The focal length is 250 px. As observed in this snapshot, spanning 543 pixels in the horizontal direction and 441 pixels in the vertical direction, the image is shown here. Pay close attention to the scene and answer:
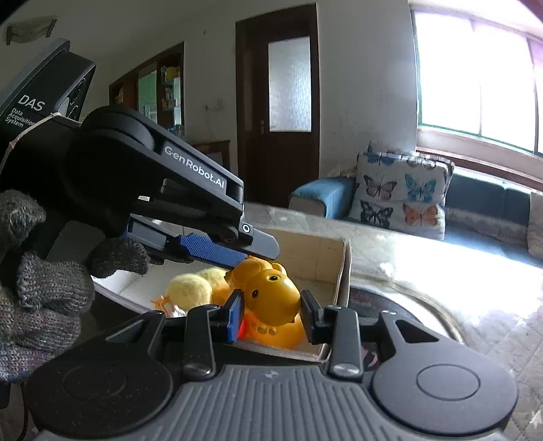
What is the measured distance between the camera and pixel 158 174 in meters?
0.091

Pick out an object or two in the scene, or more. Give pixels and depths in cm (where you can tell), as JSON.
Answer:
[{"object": "box", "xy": [341, 271], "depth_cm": 24.0}, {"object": "grey knitted glove", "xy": [41, 282]}, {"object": "plush", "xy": [190, 292], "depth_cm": 22.3}]

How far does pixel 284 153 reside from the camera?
234.9 centimetres

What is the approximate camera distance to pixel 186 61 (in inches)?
91.81

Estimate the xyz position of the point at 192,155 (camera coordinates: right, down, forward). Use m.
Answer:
(-0.034, -0.035, 0.103)

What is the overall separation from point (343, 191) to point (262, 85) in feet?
5.216

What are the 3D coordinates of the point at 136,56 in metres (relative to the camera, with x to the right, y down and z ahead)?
(-2.042, -2.720, 2.705)

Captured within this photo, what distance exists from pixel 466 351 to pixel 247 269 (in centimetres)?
13.5

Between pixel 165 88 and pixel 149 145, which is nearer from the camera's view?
pixel 149 145

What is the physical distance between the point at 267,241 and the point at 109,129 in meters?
0.117

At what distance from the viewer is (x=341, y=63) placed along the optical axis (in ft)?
5.268

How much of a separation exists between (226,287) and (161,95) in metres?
3.597

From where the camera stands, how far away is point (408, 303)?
0.288m

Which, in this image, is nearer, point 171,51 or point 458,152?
point 458,152

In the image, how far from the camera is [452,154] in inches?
67.13

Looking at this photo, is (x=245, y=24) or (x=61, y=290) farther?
(x=245, y=24)

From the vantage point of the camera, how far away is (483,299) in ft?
0.872

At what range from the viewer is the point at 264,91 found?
2.292 m
